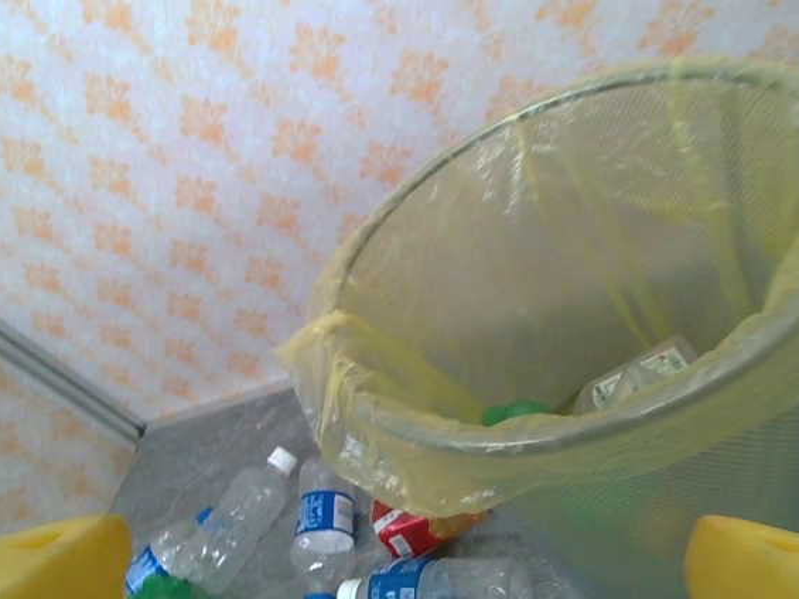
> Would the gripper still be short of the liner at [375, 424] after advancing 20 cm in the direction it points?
No.
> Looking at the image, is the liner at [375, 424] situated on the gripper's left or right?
Left.
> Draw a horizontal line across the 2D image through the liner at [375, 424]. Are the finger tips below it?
Yes.
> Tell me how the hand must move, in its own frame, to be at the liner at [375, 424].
Left 1.5 cm / down 7.0 cm / forward 13.4 cm.
